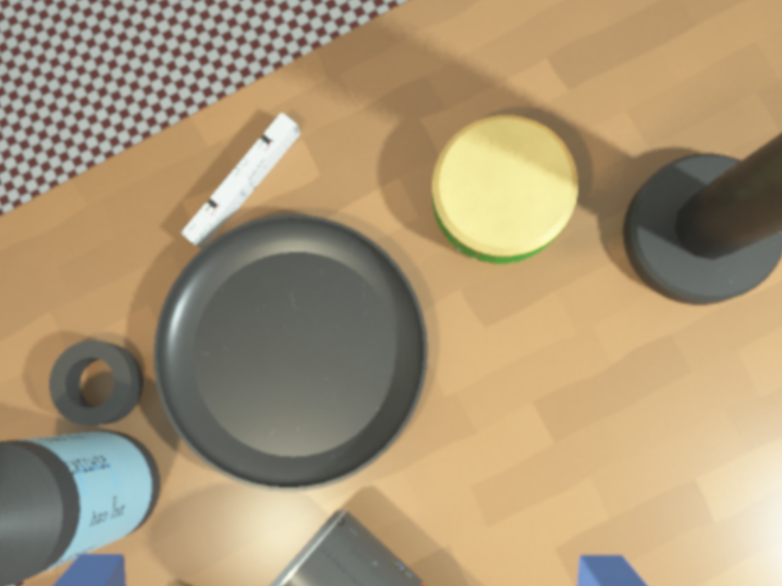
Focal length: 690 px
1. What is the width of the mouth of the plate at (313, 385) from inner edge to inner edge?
6.5in
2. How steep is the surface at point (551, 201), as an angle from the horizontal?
0 degrees
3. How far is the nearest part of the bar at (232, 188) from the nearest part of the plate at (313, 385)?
0.3in
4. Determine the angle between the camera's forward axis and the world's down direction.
10 degrees
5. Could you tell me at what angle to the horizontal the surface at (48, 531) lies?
58 degrees
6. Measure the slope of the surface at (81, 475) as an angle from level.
90 degrees
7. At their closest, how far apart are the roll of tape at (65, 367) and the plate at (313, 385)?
0.6in
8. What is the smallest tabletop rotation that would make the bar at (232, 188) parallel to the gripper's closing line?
51 degrees
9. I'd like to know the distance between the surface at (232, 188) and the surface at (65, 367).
6.1in
